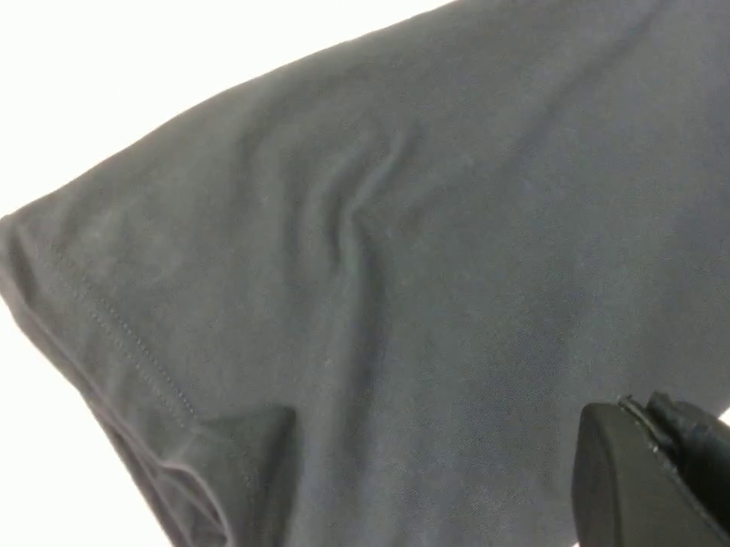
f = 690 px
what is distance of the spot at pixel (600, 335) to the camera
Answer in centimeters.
32.7 centimetres.
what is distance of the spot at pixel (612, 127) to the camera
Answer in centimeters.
35.4 centimetres.
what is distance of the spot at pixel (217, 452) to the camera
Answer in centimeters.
27.7 centimetres.
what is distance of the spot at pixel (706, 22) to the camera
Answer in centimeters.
38.6 centimetres.
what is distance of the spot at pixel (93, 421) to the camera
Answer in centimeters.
27.0 centimetres.
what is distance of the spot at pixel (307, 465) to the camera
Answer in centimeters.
28.3 centimetres.
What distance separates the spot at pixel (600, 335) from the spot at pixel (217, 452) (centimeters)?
18.4 centimetres.
